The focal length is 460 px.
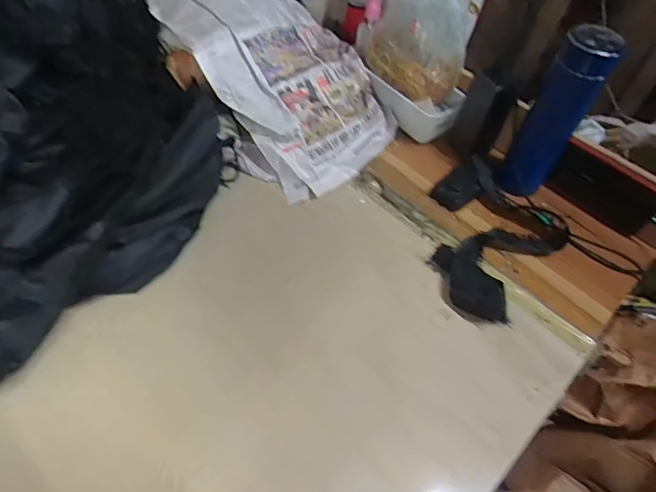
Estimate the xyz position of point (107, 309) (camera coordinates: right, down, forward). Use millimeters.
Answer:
(-247, 71, 510)

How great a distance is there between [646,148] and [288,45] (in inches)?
29.44

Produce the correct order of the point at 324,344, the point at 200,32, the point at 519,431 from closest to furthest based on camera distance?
the point at 519,431 → the point at 324,344 → the point at 200,32

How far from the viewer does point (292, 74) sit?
0.646m

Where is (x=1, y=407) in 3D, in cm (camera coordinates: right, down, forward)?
(-31.2, 15.4, 43.6)

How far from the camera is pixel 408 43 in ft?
2.157

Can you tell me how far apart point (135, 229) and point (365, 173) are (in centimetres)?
32.7

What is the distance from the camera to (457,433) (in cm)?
45.5

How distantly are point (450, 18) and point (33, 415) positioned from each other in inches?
26.46

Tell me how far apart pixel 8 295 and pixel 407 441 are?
0.393 metres

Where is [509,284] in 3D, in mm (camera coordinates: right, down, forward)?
(221, 47, 556)

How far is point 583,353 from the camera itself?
20.22 inches

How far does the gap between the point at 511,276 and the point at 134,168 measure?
462mm

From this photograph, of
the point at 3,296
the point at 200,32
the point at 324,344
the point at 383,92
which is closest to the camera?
the point at 3,296

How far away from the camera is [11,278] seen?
0.405 meters

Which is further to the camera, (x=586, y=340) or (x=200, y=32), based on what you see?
(x=200, y=32)

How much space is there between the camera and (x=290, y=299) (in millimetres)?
535

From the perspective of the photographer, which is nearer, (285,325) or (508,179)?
(285,325)

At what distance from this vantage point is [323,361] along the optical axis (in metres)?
0.505

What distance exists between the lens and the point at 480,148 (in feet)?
2.203

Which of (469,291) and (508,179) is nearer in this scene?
(469,291)

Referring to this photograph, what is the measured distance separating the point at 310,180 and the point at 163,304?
25.4cm

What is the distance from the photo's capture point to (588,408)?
0.542 metres
